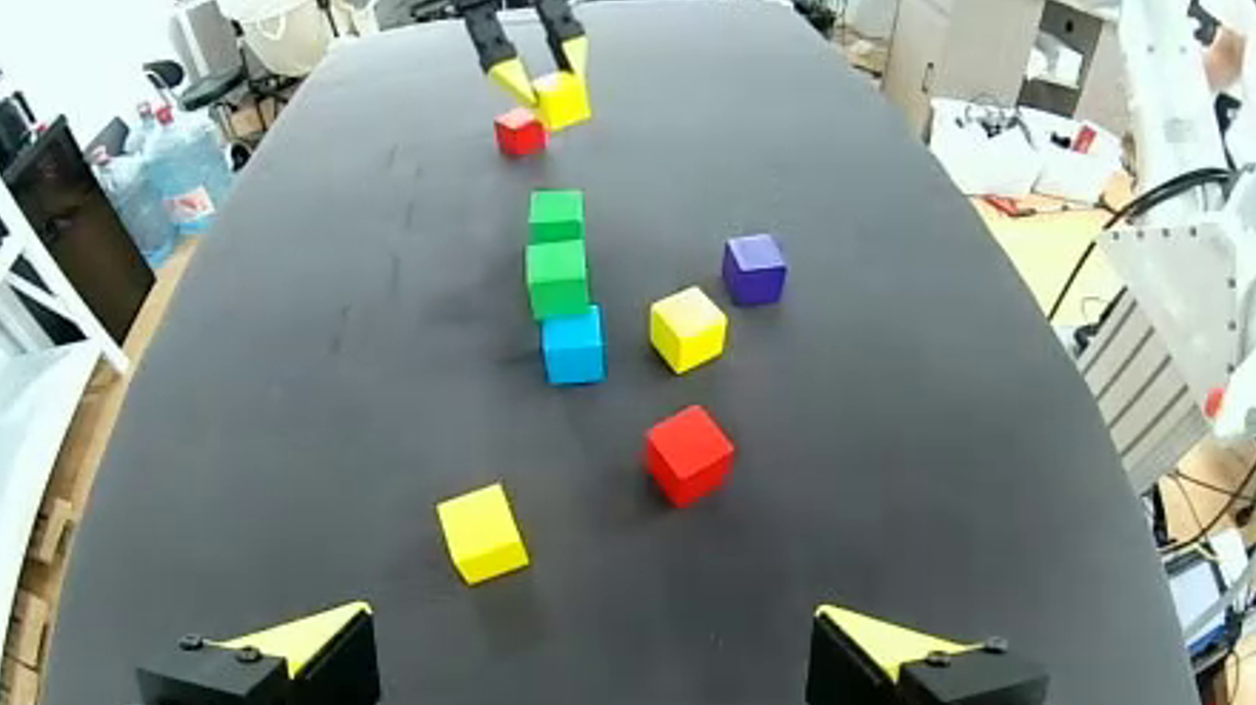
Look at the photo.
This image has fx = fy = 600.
**Question:** If I drag the red cube at (686, 446) straight toward the yellow cube at (483, 538), which way does it move in the image, left or right?
**Answer:** Left

**Question:** Is it untrue that the yellow cube at (483, 538) is not right of the red cube at (686, 446)?
**Answer:** No

